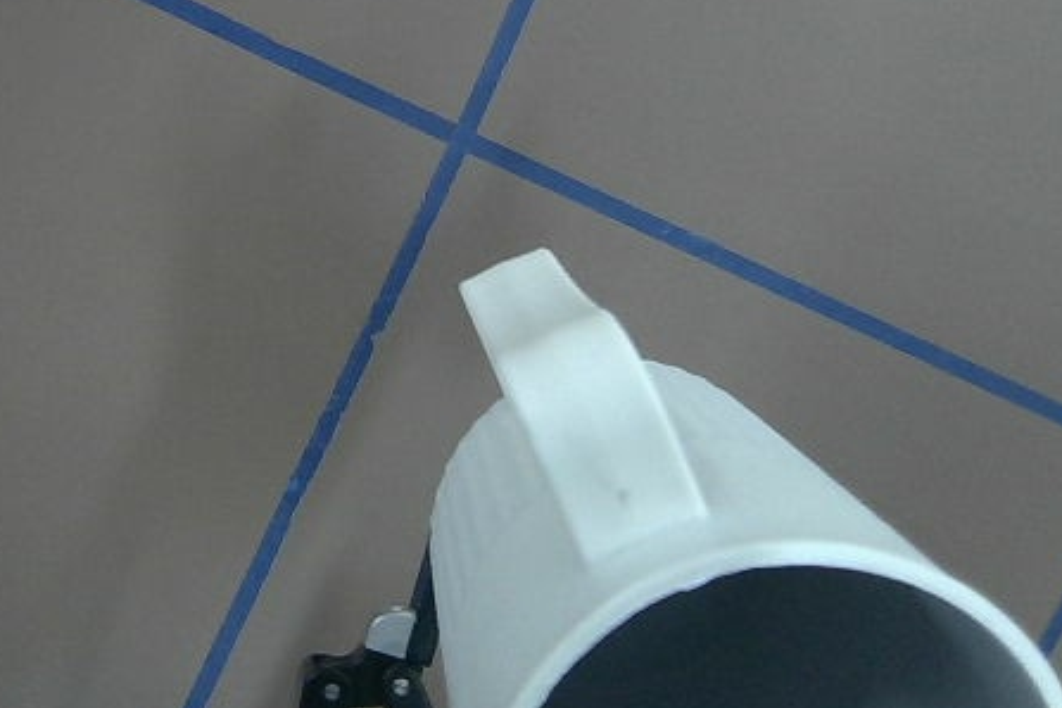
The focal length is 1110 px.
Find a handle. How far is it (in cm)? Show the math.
Position in the image: (578, 388)
Edge pixels: (524, 426), (643, 368)
Apparent size = sqrt((643 - 524)^2 + (426 - 368)^2) = 132 px
Physical size ≈ 2.0 cm
Distance from the camera = focal length * physical size / apparent size = 1110 * 2.0 / 132 = 16.8 cm
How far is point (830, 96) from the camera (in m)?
0.53
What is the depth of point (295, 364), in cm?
52.6
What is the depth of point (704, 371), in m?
0.54
